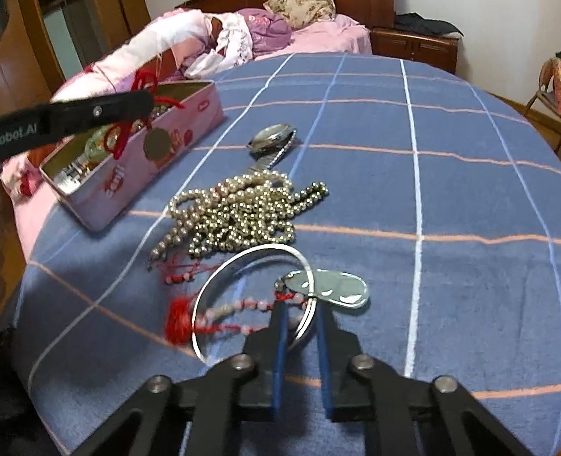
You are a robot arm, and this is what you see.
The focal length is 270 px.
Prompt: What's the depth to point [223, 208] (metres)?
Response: It's roughly 0.180 m from the lens.

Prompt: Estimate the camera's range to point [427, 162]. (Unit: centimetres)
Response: Point [427, 162] sits about 18.3 cm away.

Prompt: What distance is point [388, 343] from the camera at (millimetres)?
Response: 107 mm.

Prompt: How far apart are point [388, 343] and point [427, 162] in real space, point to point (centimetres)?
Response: Approximately 14.3 cm.

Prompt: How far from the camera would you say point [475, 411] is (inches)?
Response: Its depth is about 1.8 in.

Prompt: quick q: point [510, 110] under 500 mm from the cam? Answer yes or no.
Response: yes

